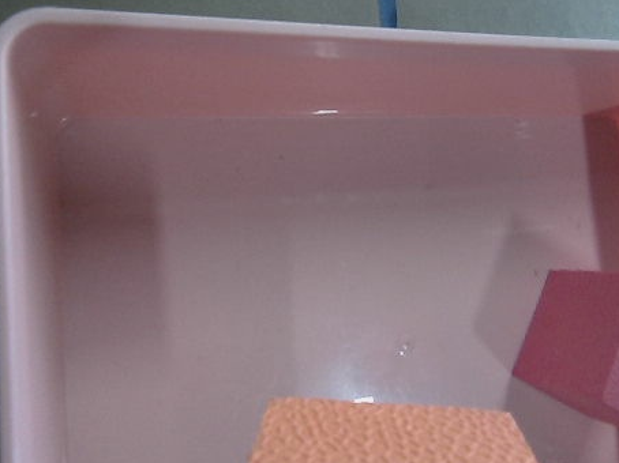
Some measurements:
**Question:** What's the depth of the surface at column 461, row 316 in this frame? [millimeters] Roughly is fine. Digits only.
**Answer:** 322

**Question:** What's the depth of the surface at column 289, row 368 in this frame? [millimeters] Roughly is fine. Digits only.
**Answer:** 292

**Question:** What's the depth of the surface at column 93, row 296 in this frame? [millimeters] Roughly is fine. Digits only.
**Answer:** 267

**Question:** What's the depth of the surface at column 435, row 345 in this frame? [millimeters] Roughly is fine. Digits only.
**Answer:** 316

